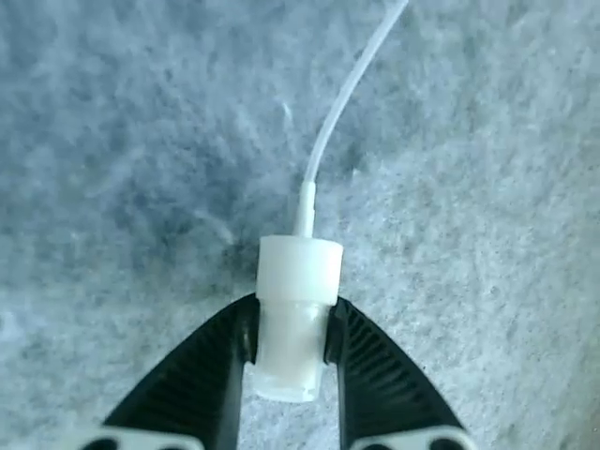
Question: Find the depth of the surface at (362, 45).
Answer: 4.5 in

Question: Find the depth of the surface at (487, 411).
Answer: 10.1 in

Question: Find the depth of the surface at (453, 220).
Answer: 6.5 in

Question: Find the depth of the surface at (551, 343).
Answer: 10.4 in

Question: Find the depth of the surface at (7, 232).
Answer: 3.4 in

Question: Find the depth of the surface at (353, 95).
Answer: 4.7 in

